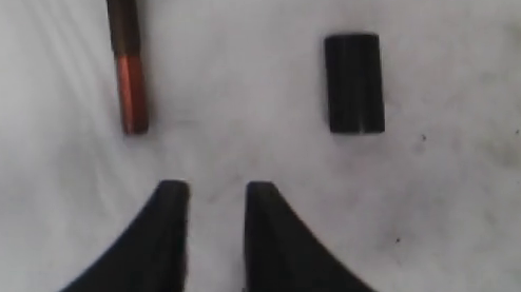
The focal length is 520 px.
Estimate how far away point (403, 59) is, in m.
0.185
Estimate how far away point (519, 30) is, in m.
0.189
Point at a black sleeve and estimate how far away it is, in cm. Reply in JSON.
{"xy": [355, 84], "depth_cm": 16.9}
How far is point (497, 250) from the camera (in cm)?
18.4
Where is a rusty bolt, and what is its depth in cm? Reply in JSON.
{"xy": [123, 23], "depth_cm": 16.9}
